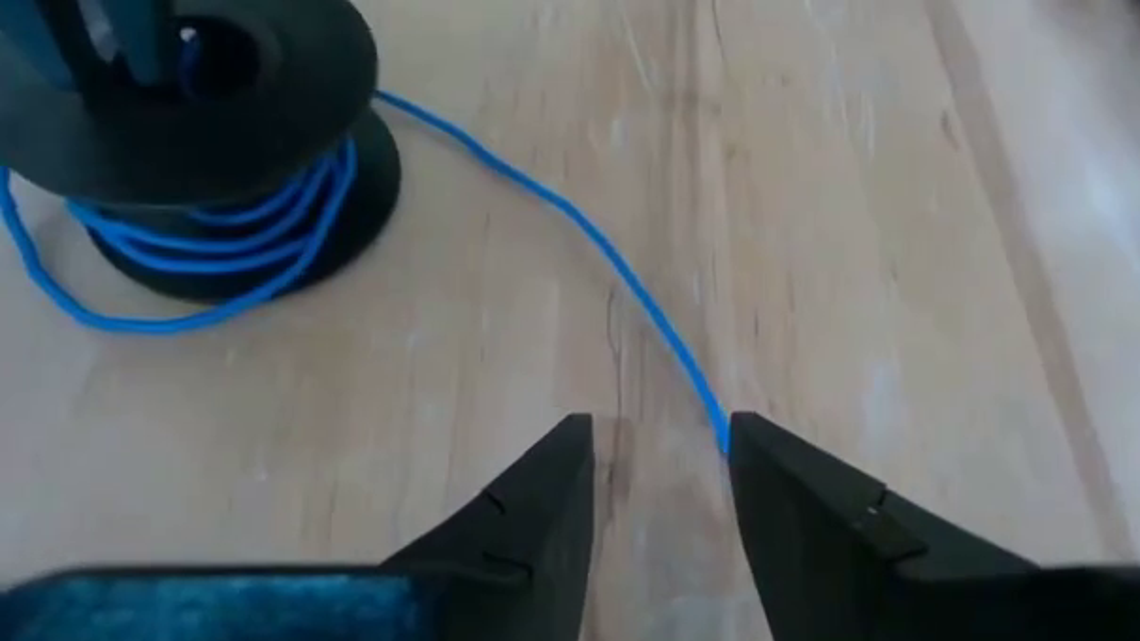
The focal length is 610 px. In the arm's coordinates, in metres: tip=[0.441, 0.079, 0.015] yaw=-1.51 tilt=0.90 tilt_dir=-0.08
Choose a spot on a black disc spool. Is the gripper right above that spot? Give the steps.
Black disc spool: pixel (153, 153)
Going straight down, the gripper lands at: (633, 479)
Error right in the picture ~ -0.088 m
Error up in the picture ~ 0.037 m
Picture right, in the arm's axes = (cos(yaw), sin(yaw)) = (cos(-1.51), sin(-1.51)) = (0.061, -0.998)
Picture up, in the arm's axes = (-sin(yaw), cos(yaw)) = (0.998, 0.061)
Move = error right * picture right + error up * picture up = -0.088 * (0.061, -0.998) + 0.037 * (0.998, 0.061) = (0.032, 0.090) m
New position = tip + move = (0.441, 0.079) + (0.032, 0.090) = (0.473, 0.169) m
Length of the move = sqrt(0.032**2 + 0.090**2) = 0.096 m
Lined up (within 0.02 m)? 0.096 >= 0.02, so no
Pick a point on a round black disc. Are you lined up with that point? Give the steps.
Round black disc: pixel (370, 200)
Going straight down, the gripper lands at: (633, 479)
Error right in the picture ~ -0.063 m
Error up in the picture ~ 0.061 m
Picture right, in the arm's axes = (cos(yaw), sin(yaw)) = (cos(-1.51), sin(-1.51)) = (0.061, -0.998)
Picture up, in the arm's axes = (-sin(yaw), cos(yaw)) = (0.998, 0.061)
Move = error right * picture right + error up * picture up = -0.063 * (0.061, -0.998) + 0.061 * (0.998, 0.061) = (0.057, 0.067) m
New position = tip + move = (0.441, 0.079) + (0.057, 0.067) = (0.498, 0.146) m
Length of the move = sqrt(0.057**2 + 0.067**2) = 0.088 m
Lined up (within 0.02 m)? 0.088 >= 0.02, so no
